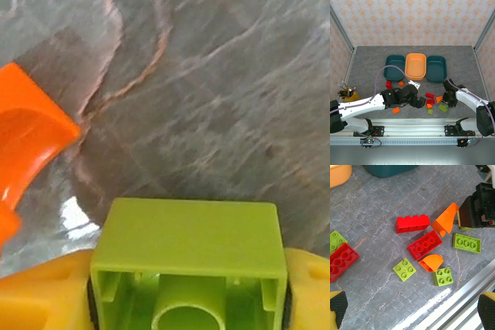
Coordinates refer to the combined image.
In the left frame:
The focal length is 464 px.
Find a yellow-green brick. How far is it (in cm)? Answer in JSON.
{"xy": [187, 273], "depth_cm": 7.6}
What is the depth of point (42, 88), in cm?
8.9
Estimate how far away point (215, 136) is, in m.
0.090
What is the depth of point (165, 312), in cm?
8.7
